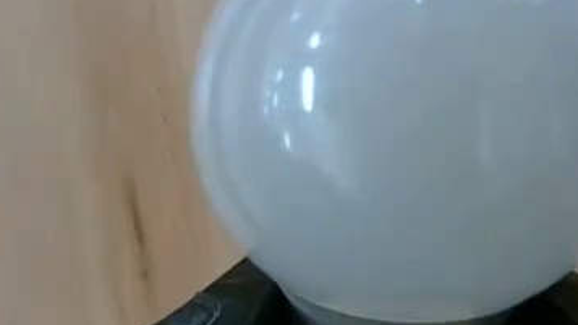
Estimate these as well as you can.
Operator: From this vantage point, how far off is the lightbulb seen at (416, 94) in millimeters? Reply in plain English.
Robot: That's 55 mm.
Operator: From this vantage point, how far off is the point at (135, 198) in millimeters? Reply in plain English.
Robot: That's 199 mm.
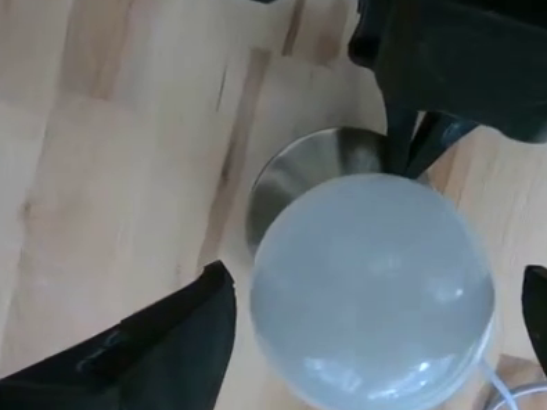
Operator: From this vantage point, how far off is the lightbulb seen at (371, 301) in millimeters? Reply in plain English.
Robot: That's 96 mm.
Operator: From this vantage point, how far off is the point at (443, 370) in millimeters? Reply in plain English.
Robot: That's 95 mm.
